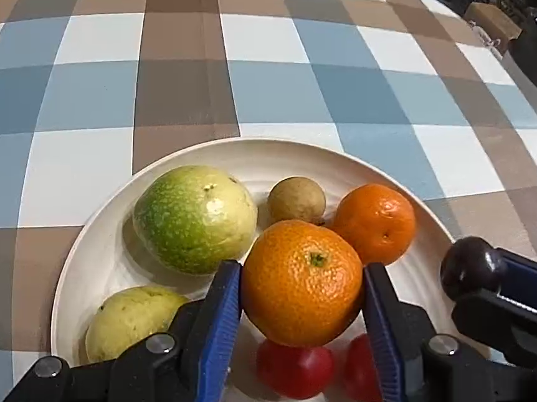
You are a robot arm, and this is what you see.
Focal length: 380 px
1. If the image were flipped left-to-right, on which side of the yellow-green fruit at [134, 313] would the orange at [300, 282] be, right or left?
Left.
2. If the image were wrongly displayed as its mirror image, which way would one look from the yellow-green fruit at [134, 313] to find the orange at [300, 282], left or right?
Left.
